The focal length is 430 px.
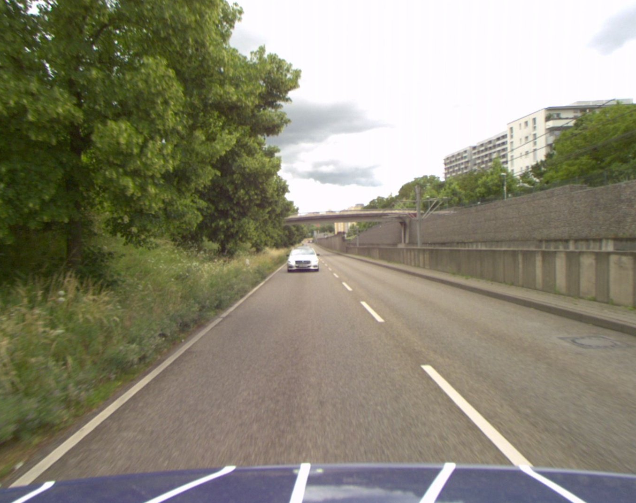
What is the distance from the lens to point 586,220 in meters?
24.0

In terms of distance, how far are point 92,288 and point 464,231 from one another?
3956 centimetres

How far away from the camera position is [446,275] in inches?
715

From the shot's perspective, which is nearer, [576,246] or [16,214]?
[16,214]

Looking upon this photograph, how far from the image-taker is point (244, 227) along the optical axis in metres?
21.4

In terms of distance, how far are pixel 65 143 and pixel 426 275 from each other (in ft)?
47.8

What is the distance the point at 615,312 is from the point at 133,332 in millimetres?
8626

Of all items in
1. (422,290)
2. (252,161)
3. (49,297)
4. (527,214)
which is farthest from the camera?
(527,214)

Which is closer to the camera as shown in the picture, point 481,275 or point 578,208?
point 481,275

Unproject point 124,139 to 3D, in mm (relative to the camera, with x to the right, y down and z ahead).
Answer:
(-2636, -1507, 5705)

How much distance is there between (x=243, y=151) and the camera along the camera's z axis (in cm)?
2148

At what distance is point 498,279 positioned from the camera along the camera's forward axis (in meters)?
13.3

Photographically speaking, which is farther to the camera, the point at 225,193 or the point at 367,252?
the point at 367,252

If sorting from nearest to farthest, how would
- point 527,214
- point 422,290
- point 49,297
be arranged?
point 49,297 < point 422,290 < point 527,214

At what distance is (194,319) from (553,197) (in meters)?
26.1

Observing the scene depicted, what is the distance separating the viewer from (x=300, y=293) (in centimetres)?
1479

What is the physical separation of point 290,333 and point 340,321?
148cm

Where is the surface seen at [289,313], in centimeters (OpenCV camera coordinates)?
(-72, 152, 1062)

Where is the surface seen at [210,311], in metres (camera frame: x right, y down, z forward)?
(-2.71, 1.50, 10.61)

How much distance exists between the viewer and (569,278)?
961cm

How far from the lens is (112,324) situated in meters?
5.89

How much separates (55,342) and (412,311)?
25.3ft

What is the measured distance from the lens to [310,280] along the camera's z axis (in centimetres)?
1986
